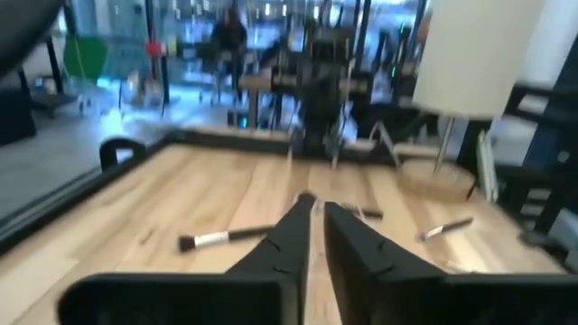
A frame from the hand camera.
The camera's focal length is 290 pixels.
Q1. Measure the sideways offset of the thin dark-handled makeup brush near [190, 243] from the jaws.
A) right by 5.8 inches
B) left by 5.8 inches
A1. B)

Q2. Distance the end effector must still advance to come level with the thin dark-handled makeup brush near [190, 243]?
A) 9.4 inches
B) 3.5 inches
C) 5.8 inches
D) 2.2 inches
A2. A)

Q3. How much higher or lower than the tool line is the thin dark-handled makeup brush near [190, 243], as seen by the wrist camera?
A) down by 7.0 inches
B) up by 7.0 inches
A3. A)

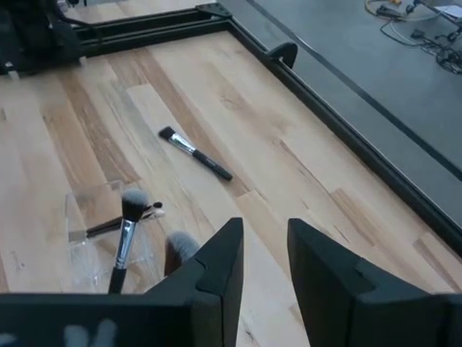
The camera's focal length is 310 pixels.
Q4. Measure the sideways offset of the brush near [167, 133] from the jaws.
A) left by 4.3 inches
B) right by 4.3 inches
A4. A)

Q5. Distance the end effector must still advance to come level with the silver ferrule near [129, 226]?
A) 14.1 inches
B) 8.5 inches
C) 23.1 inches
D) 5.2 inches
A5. D)

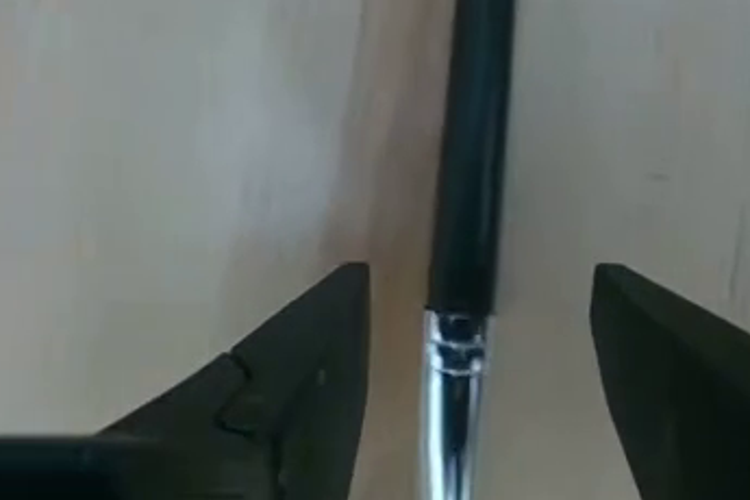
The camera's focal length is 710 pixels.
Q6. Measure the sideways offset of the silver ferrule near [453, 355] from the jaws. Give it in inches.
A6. left by 0.2 inches

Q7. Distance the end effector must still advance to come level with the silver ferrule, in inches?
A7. 0.3 inches

